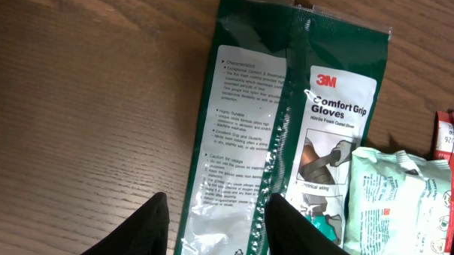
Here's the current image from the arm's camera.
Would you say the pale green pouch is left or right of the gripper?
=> right
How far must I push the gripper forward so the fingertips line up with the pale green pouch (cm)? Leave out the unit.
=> 6.8
